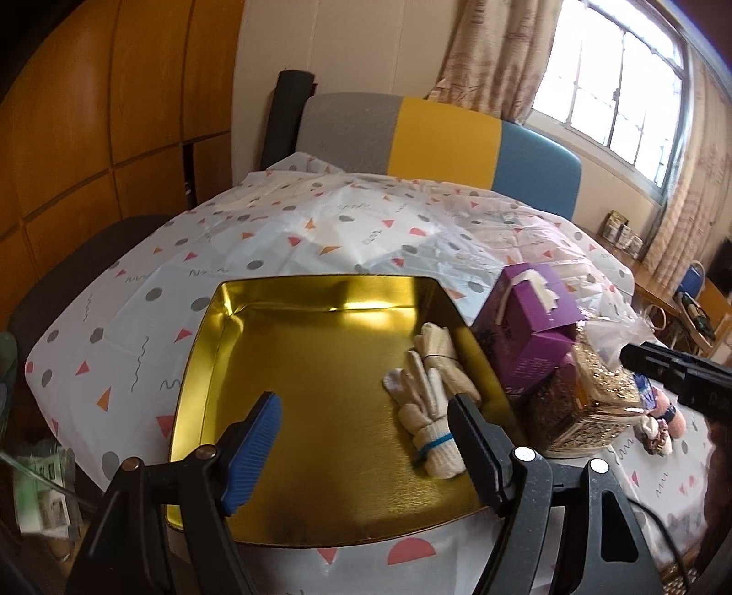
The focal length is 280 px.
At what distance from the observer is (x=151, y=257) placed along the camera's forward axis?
17.23 inches

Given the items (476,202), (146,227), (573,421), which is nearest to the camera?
(573,421)

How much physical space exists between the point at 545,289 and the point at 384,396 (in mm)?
193

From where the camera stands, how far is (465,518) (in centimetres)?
18.6

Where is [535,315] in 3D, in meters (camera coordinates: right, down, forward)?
(0.150, -0.004, 0.212)

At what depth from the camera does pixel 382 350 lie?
0.33 meters

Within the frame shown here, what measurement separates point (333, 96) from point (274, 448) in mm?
1168

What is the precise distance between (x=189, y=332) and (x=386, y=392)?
0.26m

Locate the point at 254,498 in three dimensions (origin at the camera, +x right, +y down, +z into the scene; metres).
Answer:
(-0.090, 0.146, 0.184)

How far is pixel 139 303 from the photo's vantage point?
33.9 cm

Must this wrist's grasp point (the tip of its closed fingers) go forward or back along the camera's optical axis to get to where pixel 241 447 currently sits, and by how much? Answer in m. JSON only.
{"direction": "back", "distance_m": 0.056}

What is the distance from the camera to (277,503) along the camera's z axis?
18.5 centimetres

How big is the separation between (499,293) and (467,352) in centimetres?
7.2

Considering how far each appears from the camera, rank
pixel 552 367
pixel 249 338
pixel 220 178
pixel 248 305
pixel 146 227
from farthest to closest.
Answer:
pixel 220 178 → pixel 146 227 → pixel 248 305 → pixel 249 338 → pixel 552 367

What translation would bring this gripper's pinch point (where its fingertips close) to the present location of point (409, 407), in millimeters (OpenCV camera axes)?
(42, 44, 114)

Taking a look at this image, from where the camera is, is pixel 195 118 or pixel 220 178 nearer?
pixel 195 118

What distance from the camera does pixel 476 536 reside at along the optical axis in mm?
173

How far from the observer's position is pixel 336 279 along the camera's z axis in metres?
0.34

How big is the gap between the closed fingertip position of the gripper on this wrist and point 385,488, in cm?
13.1

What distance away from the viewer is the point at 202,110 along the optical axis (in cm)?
85.1

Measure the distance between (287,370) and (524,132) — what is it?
1.14 m

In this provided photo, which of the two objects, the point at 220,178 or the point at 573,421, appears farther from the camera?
the point at 220,178

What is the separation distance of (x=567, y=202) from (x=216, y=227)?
117.8cm

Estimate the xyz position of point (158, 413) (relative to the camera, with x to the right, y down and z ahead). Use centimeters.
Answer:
(-21.0, 9.5, 22.1)

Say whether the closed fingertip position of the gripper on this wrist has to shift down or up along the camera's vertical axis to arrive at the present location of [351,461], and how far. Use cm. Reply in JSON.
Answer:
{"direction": "down", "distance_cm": 8.8}

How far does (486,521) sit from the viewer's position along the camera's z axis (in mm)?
184

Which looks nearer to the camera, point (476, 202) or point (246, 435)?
point (246, 435)
